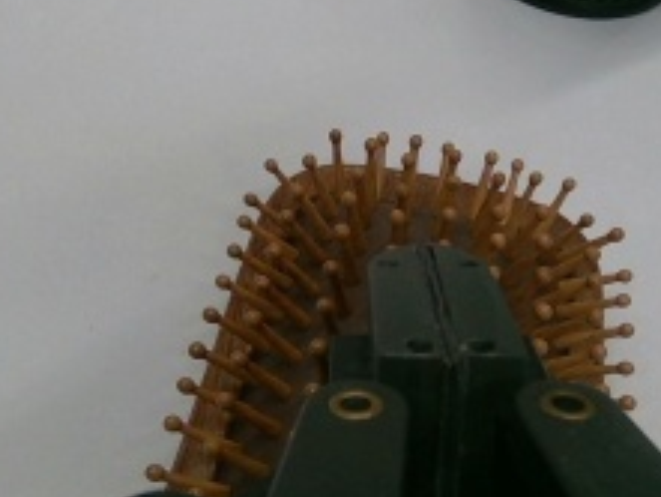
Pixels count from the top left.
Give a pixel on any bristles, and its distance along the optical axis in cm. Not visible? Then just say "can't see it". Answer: (291,276), 12.3 centimetres
